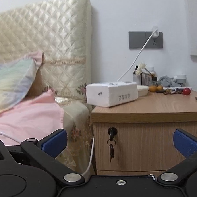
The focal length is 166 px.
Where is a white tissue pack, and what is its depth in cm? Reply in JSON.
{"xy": [112, 93], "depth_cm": 42.7}
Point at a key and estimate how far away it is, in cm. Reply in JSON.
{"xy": [112, 133], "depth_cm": 38.2}
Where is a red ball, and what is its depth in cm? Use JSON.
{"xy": [187, 91], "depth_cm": 61.3}
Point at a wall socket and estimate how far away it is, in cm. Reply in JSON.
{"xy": [144, 38], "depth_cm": 79.8}
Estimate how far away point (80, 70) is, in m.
0.71
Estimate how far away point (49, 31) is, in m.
0.68
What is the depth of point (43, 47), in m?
0.68
